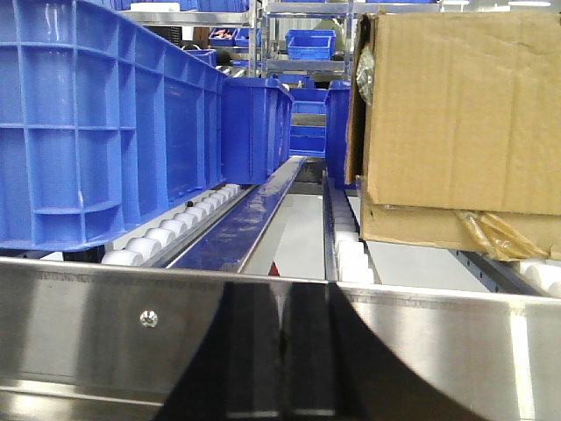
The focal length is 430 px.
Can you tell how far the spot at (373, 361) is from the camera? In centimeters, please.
7.8 cm
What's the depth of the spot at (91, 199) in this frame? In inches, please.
11.7 in
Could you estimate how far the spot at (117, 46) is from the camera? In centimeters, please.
30.9 cm
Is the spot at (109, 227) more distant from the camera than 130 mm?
Yes
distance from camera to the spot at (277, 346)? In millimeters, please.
86 mm
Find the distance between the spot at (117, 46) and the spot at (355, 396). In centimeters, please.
30.5 cm
